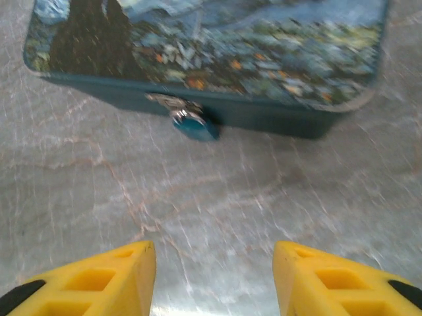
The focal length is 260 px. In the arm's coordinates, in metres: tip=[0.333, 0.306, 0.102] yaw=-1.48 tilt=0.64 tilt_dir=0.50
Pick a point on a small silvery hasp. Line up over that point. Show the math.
Small silvery hasp: pixel (161, 100)
Where the gripper would land: (250, 223)
Error right in the image ~ -0.033 m
Error up in the image ~ 0.067 m
Image right, in the arm's axes = (cos(yaw), sin(yaw)) = (cos(-1.48), sin(-1.48)) = (0.091, -0.996)
Image up, in the arm's axes = (-sin(yaw), cos(yaw)) = (0.996, 0.091)
Move = error right * image right + error up * image up = -0.033 * (0.091, -0.996) + 0.067 * (0.996, 0.091) = (0.064, 0.039) m
Goal = tip + move = (0.333, 0.306) + (0.064, 0.039) = (0.397, 0.345) m
Distance to move = sqrt(0.064**2 + 0.039**2) = 0.075 m
Lined up already (within 0.02 m)? 0.075 >= 0.02, so no
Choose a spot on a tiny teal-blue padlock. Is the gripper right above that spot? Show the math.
Tiny teal-blue padlock: pixel (195, 125)
Where the gripper would land: (250, 223)
Error right in the image ~ -0.029 m
Error up in the image ~ 0.062 m
Image right, in the arm's axes = (cos(yaw), sin(yaw)) = (cos(-1.48), sin(-1.48)) = (0.091, -0.996)
Image up, in the arm's axes = (-sin(yaw), cos(yaw)) = (0.996, 0.091)
Move = error right * image right + error up * image up = -0.029 * (0.091, -0.996) + 0.062 * (0.996, 0.091) = (0.059, 0.035) m
Goal = tip + move = (0.333, 0.306) + (0.059, 0.035) = (0.392, 0.341) m
Distance to move = sqrt(0.059**2 + 0.035**2) = 0.069 m
Lined up (within 0.02 m)? 0.069 >= 0.02, so no
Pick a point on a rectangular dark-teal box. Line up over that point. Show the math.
Rectangular dark-teal box: pixel (217, 45)
Where the gripper would land: (250, 223)
Error right in the image ~ 0.000 m
Error up in the image ~ 0.083 m
Image right, in the arm's axes = (cos(yaw), sin(yaw)) = (cos(-1.48), sin(-1.48)) = (0.091, -0.996)
Image up, in the arm's axes = (-sin(yaw), cos(yaw)) = (0.996, 0.091)
Move = error right * image right + error up * image up = 0.000 * (0.091, -0.996) + 0.083 * (0.996, 0.091) = (0.083, 0.008) m
Goal = tip + move = (0.333, 0.306) + (0.083, 0.008) = (0.416, 0.314) m
Distance to move = sqrt(0.083**2 + 0.008**2) = 0.083 m
Lined up already (within 0.02 m)? 0.083 >= 0.02, so no
